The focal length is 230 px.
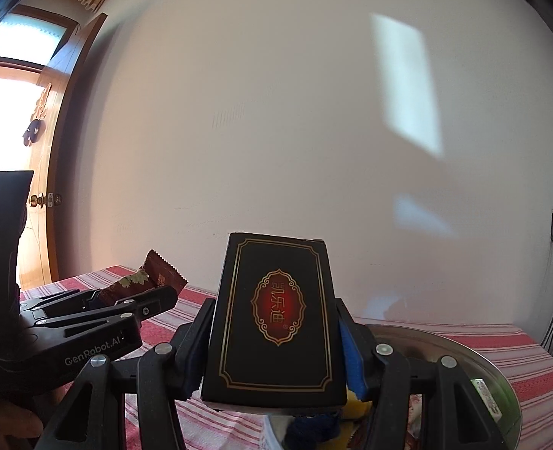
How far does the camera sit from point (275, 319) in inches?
4.07

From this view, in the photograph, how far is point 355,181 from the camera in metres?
0.41

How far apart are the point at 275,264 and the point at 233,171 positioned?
1.262ft

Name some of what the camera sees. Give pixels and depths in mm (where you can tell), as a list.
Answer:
- red emblem [275, 319]: 104 mm
- metal bowl [477, 364]
- door [41, 193]
- packet [151, 279]: 176 mm

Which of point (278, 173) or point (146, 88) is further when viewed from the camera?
point (146, 88)

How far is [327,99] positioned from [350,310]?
16.71 inches

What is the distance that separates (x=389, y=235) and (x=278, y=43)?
0.48 m

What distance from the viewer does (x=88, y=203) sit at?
646 mm

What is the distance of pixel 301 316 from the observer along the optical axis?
106 millimetres

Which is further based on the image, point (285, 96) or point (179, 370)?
point (285, 96)

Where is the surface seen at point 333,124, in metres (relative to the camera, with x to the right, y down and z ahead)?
(0.109, -0.194, 0.415)

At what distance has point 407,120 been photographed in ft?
1.22

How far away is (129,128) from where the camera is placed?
0.56 metres

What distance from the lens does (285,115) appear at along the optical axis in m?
0.44

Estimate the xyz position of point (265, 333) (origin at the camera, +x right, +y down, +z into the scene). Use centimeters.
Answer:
(-0.5, 4.9, 9.8)

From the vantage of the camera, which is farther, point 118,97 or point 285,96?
point 118,97

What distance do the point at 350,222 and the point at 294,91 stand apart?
0.29 meters

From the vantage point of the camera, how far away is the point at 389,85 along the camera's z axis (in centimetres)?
37.2
